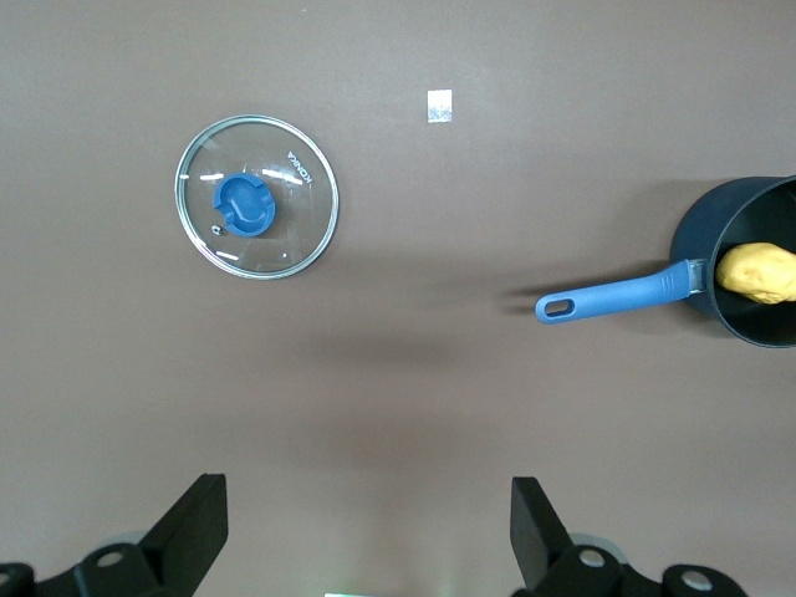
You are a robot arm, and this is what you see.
Question: What does the arm have to do, in the gripper's frame, to bring its fingertips to the lid? I need it in cm. Use a full sentence.
Answer: Along the gripper's own axes, the lid is offset from the fingertips by 13.1 centimetres to the left, 14.8 centimetres up and 31.2 centimetres forward.

